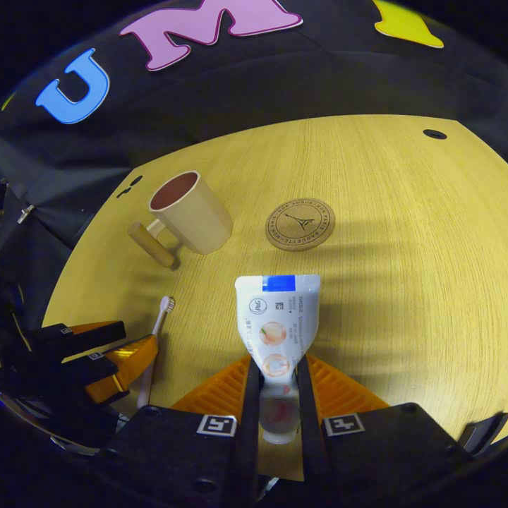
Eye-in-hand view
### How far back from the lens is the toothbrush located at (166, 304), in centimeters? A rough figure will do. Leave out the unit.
26

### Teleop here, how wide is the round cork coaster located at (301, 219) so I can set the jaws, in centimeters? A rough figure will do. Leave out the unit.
9

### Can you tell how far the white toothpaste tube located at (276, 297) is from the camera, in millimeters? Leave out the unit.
126

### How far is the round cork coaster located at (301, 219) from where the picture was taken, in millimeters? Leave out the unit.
286

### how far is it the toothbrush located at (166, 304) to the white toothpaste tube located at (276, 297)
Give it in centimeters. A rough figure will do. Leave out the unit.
20

